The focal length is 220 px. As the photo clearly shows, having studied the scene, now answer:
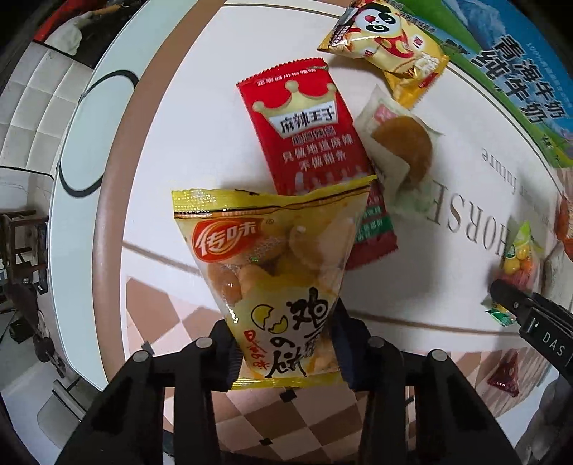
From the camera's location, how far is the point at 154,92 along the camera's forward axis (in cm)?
10.3

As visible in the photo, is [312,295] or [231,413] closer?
[312,295]

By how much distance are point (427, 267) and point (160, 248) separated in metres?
0.17

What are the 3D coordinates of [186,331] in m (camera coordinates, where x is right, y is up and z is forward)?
(-0.066, -0.057, 0.123)

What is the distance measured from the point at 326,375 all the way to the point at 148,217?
0.448 feet

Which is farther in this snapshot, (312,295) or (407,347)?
(407,347)

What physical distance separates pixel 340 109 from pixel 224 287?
11.0 cm

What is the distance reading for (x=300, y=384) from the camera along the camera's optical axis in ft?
0.32

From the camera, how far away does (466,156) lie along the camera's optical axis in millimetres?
112

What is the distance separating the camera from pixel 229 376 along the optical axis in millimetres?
67

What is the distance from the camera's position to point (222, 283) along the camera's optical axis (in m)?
0.08

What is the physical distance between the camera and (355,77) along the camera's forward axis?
108 millimetres

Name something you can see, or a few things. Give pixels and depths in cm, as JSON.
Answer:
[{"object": "table", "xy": [201, 118], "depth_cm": 10.7}, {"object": "red spicy-strip pack", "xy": [308, 143], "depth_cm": 11.0}]

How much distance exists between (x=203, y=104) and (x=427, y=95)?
0.15m

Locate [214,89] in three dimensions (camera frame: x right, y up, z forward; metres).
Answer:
(-0.046, 0.094, 0.105)

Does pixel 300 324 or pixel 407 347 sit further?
pixel 407 347

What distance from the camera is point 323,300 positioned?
82 millimetres

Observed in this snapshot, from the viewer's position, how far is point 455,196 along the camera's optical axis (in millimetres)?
116
